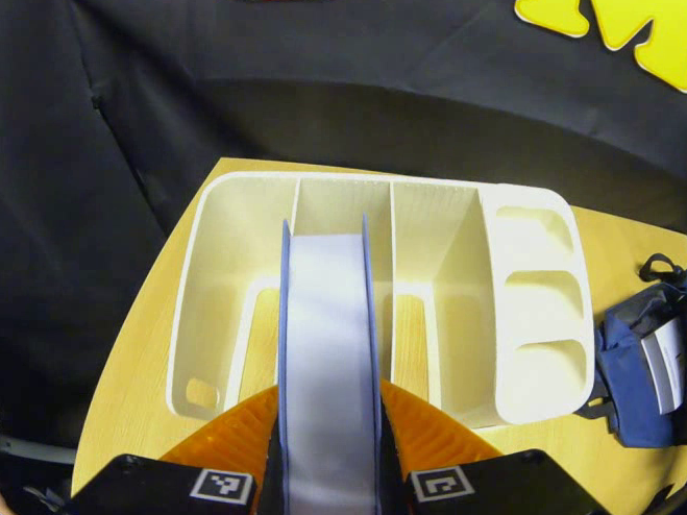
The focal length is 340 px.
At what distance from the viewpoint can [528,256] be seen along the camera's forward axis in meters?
0.27

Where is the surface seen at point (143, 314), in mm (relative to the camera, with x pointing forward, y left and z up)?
(398, 280, -93)

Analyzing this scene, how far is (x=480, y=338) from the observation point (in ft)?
0.87

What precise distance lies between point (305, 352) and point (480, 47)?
1.554ft

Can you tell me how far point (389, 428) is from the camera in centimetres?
9.8

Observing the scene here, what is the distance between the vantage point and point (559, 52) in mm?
301

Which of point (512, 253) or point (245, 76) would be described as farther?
point (245, 76)

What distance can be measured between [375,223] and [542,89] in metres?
0.36

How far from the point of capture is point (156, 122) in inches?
20.42

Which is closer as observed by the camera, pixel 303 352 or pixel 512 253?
pixel 303 352

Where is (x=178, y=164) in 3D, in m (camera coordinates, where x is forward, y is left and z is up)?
(0.609, 0.346, 0.223)

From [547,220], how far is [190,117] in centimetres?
58.9

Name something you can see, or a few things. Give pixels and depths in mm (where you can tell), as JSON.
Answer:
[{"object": "blue schoolbag", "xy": [637, 370]}, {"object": "thick book", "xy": [329, 391], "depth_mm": 109}, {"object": "cream bookshelf", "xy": [543, 391], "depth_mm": 218}]

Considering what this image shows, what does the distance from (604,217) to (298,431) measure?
2.376ft

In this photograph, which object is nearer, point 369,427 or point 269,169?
point 369,427

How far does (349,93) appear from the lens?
43.7cm

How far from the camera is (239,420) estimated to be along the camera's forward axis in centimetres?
10.1

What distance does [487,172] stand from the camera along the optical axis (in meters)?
0.52
